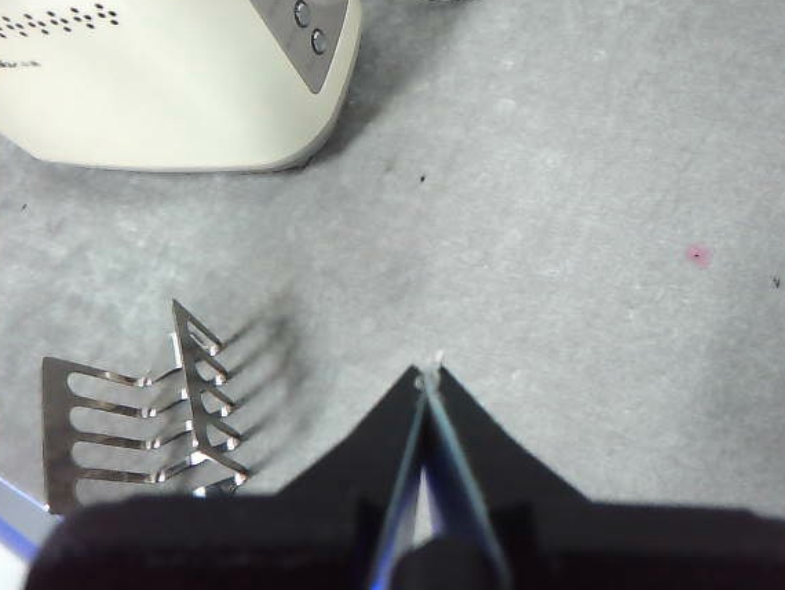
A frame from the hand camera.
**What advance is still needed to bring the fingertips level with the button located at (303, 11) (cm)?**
25.4

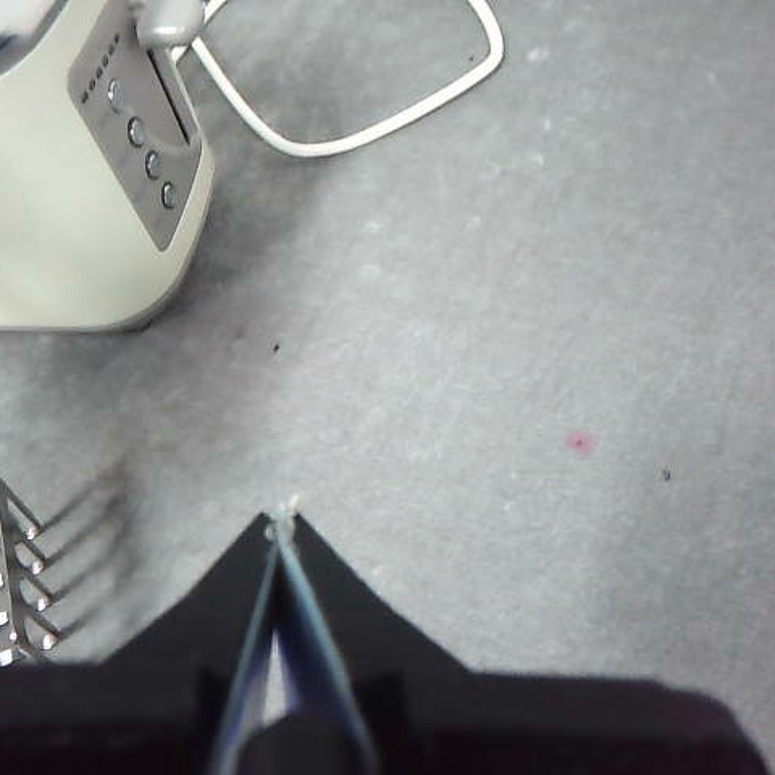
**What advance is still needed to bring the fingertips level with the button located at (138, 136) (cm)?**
25.8

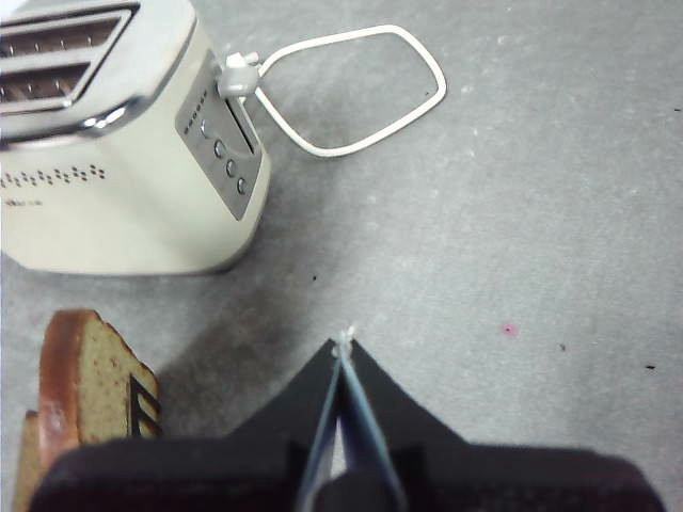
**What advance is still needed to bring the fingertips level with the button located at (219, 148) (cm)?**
26.1

